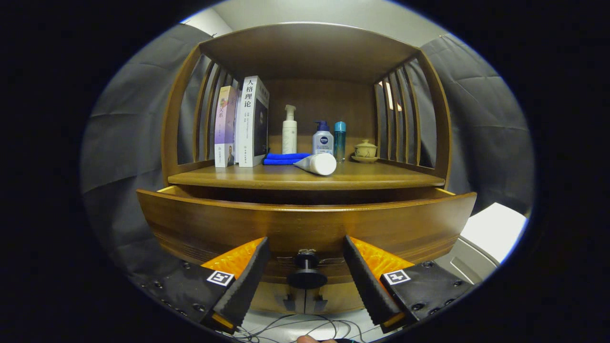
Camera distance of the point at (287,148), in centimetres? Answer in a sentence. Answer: The distance from the camera to the point at (287,148) is 43.2 cm.
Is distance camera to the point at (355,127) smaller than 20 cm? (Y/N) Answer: N
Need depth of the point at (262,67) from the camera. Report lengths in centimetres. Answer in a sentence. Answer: The point at (262,67) lies at roughly 37.3 cm from the camera.
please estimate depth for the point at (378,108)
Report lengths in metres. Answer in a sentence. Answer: The range from the camera to the point at (378,108) is 0.487 m.
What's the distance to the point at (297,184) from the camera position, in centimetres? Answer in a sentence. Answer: The camera is separated from the point at (297,184) by 21.1 cm.
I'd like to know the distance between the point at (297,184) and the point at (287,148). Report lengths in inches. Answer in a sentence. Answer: The real-world distance between the point at (297,184) and the point at (287,148) is approximately 9.8 in.
